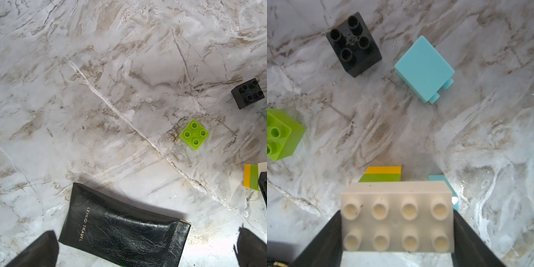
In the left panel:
Can you measure point x=249, y=108 to the black leather pouch at x=124, y=233? Answer: 10.1 in
What's the range from the camera to point x=19, y=10? Answer: Close to 13.1 in.
Quick one: depth of the black leather pouch at x=124, y=233? Answer: 9.9 in.
What's the range from the camera to point x=209, y=113? Answer: It's roughly 10.9 in from the lens.
Could you figure out which of point x=174, y=38 and point x=141, y=255 is farther away? Answer: Point x=174, y=38 is farther.
Which is the more distant of point x=128, y=41 and point x=245, y=190? Answer: Point x=128, y=41 is deeper.
Estimate how far from the lens point x=249, y=108 is. Answer: 10.7 in or so.
